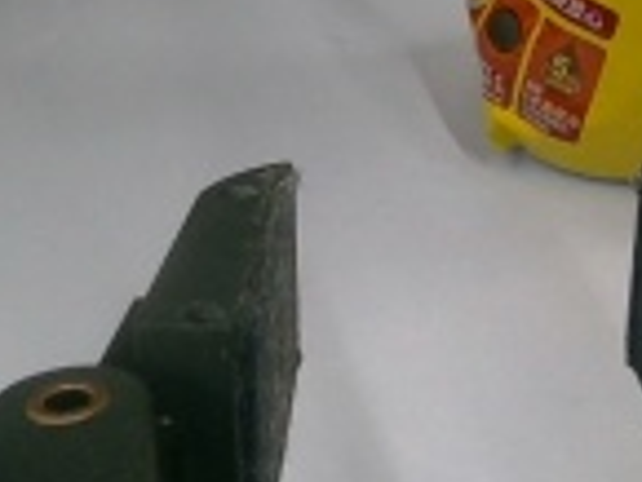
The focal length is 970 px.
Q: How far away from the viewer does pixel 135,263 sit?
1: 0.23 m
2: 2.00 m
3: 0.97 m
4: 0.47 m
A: 1
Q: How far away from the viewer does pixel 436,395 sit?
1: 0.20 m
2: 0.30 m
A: 1
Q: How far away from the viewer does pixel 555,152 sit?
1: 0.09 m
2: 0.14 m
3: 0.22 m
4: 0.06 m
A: 3
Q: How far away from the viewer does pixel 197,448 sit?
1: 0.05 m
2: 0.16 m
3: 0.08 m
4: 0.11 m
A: 3
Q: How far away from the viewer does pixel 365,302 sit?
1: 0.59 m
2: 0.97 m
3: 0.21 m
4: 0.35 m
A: 3
